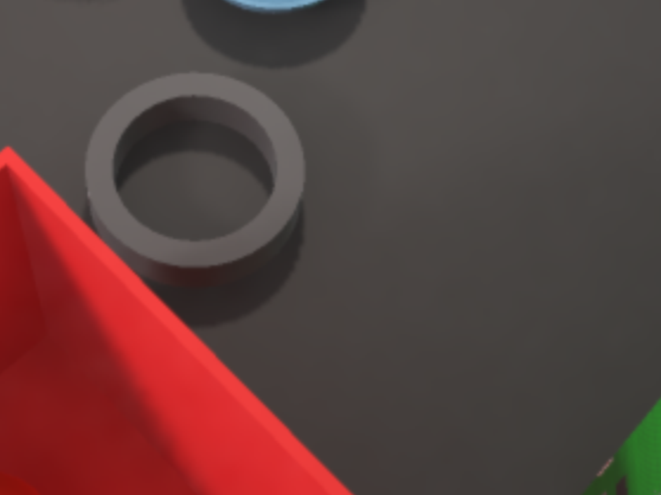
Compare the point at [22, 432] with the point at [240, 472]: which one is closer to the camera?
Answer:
the point at [240, 472]
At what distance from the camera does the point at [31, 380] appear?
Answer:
around 66.5 cm
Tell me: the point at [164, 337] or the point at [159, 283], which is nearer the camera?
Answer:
the point at [164, 337]
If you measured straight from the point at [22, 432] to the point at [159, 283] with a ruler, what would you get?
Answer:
around 9.4 cm
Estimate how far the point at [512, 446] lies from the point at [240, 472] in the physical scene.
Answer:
around 15.9 cm
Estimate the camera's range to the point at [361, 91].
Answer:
around 74.3 cm
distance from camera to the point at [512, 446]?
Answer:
around 67.4 cm
